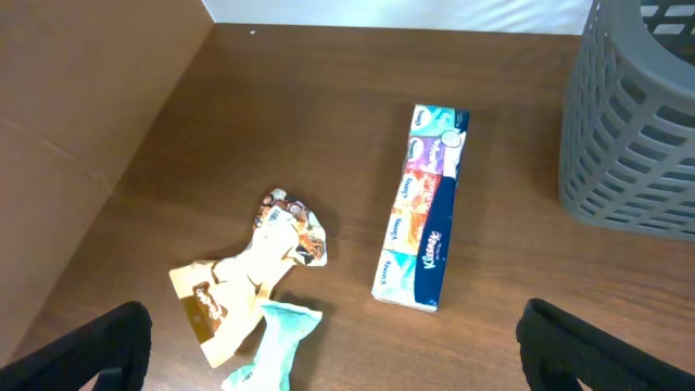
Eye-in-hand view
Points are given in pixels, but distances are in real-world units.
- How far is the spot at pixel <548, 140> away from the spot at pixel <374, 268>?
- 30.2cm
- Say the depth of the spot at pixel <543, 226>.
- 44.1cm
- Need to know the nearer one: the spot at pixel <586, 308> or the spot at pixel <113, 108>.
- the spot at pixel <586, 308>
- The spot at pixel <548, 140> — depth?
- 49.0cm
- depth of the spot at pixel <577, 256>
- 41.8cm
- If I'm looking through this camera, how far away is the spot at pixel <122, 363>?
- 7.8cm
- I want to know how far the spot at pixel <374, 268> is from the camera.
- 46.2cm
